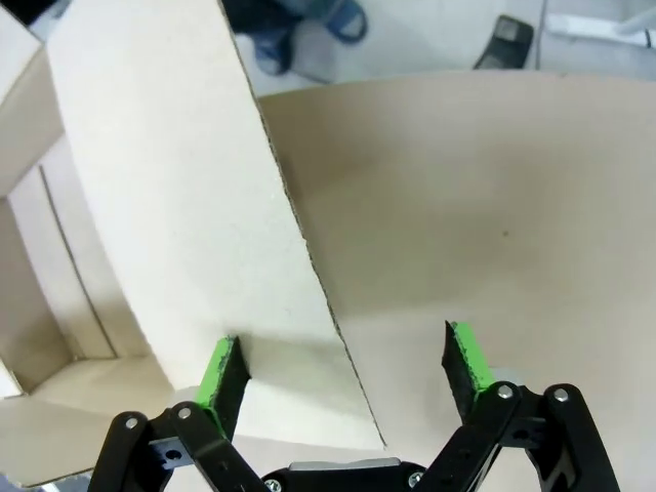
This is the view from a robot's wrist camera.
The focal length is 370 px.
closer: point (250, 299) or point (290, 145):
Point (250, 299)
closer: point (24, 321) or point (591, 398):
Point (591, 398)
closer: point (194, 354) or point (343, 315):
Point (194, 354)
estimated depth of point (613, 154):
16.8 cm
